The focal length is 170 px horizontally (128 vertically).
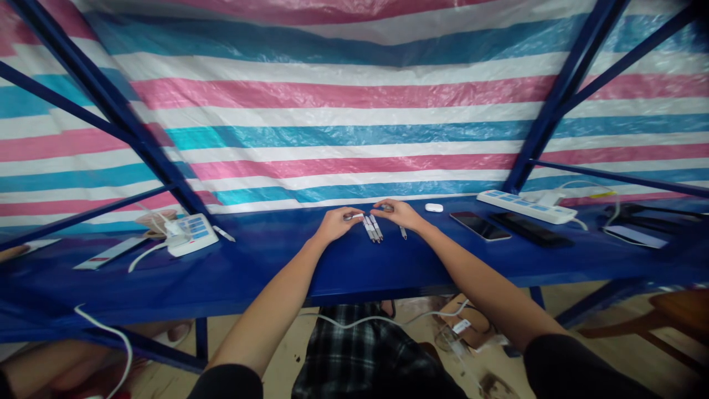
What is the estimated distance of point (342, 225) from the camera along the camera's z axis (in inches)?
16.39

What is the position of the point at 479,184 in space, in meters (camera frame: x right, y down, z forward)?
(0.500, -0.082, 0.692)

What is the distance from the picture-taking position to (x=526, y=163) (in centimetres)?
58.6

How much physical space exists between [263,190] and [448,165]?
2.283 ft

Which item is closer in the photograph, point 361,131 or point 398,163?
point 361,131

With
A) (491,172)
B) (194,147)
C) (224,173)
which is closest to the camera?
(194,147)

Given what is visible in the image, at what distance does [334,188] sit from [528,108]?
0.66 m

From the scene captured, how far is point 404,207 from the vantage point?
0.42 m

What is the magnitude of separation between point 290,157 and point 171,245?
1.429ft

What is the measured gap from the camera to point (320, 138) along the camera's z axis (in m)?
0.54

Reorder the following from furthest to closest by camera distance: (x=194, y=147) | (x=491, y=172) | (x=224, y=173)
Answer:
(x=491, y=172) → (x=224, y=173) → (x=194, y=147)

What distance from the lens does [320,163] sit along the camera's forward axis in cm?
59.5

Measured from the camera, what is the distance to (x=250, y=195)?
25.65 inches

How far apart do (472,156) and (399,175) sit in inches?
10.53

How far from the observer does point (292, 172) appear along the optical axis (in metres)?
0.58

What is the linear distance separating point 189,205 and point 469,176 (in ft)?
3.34

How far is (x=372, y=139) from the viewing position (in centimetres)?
55.8

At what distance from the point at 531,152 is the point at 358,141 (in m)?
0.56

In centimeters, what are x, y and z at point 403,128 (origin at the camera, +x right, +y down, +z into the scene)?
(15.7, -30.1, 55.3)

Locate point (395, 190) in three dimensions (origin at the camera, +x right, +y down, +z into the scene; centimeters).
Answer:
(16.5, -5.3, 68.5)

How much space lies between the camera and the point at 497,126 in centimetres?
54.5

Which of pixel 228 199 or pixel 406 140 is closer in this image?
pixel 406 140
